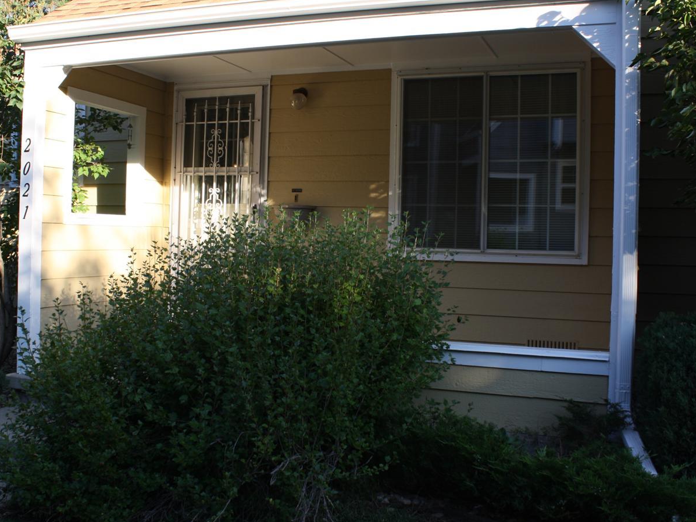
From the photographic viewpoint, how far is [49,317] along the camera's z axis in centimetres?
558

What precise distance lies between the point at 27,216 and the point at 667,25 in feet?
15.4

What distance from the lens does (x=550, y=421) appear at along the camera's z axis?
4.43 meters

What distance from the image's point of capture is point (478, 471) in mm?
3634

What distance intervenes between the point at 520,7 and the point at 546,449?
2.69 meters

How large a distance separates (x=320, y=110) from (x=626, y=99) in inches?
122

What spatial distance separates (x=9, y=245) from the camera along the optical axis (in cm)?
643

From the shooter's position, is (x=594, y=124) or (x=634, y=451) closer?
(x=634, y=451)

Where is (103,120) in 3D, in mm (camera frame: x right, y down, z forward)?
(-2389, -1375, 6719)

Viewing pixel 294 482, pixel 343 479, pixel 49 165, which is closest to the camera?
pixel 294 482

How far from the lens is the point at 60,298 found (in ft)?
18.6

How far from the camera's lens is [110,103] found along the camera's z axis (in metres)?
6.36

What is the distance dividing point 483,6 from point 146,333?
9.61ft

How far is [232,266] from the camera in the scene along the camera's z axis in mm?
3633

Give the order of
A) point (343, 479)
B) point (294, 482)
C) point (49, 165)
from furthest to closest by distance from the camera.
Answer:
point (49, 165) → point (343, 479) → point (294, 482)

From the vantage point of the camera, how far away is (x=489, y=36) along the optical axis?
528cm

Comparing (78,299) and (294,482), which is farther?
(78,299)

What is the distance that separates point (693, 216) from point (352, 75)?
3108 mm

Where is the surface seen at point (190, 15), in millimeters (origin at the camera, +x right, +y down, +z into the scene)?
(-1157, -1804, 5057)

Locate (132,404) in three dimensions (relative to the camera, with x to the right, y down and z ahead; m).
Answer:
(-1.06, 0.70, 3.43)

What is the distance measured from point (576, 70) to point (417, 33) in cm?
181

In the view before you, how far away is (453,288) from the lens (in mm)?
6092
